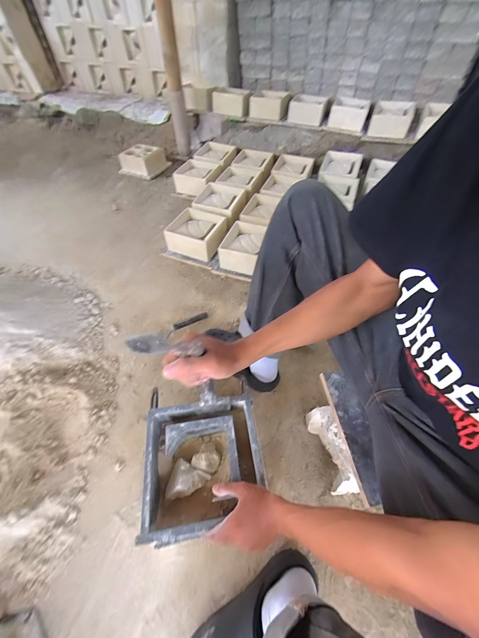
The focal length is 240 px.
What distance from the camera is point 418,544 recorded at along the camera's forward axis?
20.6 centimetres

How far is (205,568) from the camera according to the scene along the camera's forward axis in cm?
49.7

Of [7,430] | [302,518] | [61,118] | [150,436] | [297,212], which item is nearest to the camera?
[302,518]

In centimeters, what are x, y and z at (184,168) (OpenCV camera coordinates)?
(-31.5, -86.1, 138.7)

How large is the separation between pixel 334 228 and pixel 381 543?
427mm

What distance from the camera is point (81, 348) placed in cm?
77.6

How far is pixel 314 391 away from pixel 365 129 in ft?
5.700

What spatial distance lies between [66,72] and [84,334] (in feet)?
7.413

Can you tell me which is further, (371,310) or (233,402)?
(233,402)

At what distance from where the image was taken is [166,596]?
18.54 inches

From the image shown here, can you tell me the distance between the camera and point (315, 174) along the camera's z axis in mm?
1604

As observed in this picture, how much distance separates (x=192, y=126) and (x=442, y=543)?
2243mm

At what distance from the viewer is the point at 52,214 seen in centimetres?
119.1

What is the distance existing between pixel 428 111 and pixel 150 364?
6.843ft

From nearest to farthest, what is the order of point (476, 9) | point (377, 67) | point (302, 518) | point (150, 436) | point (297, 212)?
point (302, 518) → point (297, 212) → point (150, 436) → point (476, 9) → point (377, 67)

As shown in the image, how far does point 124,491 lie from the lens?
1.854 ft

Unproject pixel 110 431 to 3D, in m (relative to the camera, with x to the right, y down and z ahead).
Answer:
(-0.345, 0.301, 0.647)

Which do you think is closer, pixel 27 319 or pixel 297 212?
pixel 297 212

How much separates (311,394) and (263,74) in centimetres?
239.0

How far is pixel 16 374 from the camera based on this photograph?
0.679m

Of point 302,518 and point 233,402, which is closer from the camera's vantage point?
point 302,518

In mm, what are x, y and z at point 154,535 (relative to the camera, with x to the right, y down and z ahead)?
(-146, 373, 418)

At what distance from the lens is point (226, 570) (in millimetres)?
495
